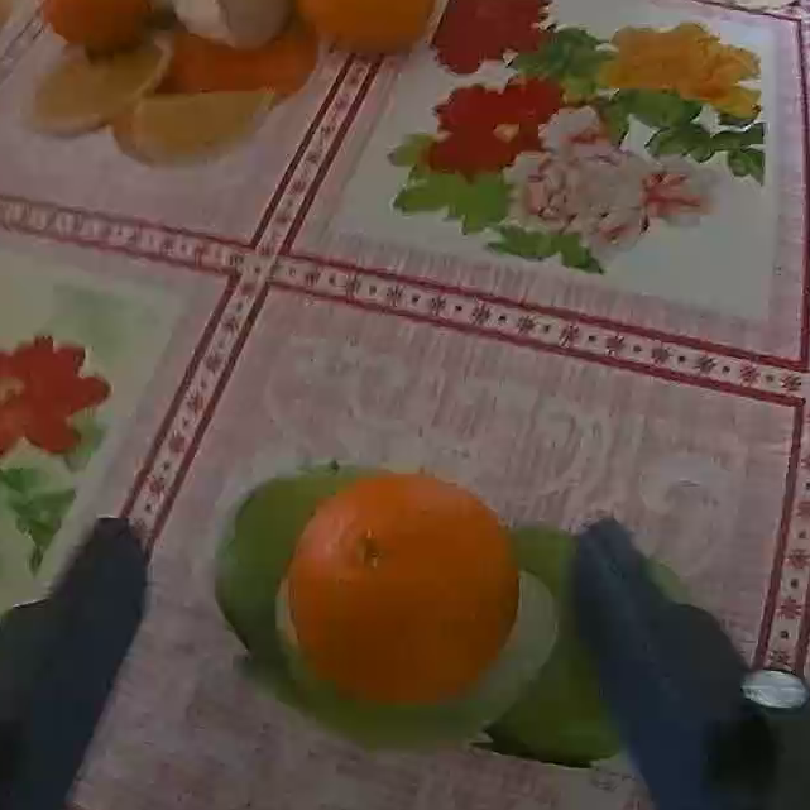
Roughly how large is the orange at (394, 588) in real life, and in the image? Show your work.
Real size: about 3.5 cm
Opposite edges: (286, 588), (518, 588)
Size in pixels = 518 - 286 = 232 px
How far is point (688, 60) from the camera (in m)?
0.185
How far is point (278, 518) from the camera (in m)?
0.143
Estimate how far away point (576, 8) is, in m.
0.200
